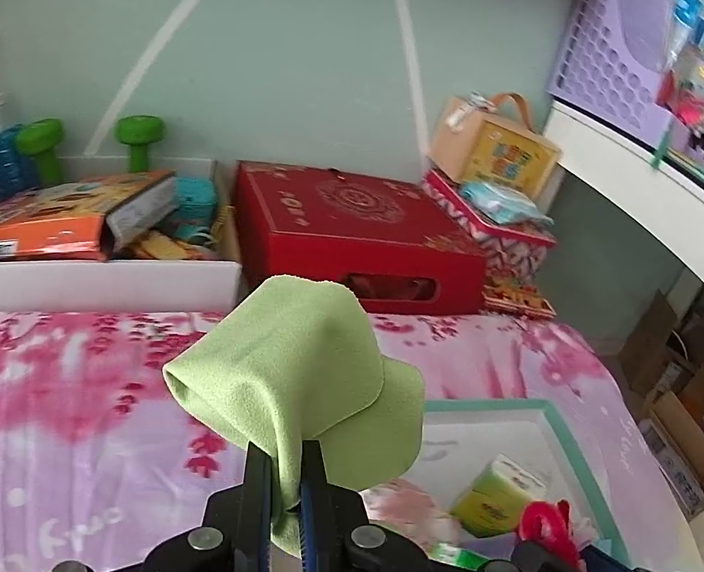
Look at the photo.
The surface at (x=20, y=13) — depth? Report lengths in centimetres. 38.8 centimetres
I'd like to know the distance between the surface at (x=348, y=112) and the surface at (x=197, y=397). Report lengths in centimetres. 64.6 centimetres
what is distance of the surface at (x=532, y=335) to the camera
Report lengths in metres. 0.538 metres
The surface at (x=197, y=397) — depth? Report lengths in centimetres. 11.6 centimetres
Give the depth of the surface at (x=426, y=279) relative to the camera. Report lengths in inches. 22.7 inches
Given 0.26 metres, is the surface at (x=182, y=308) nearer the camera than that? no
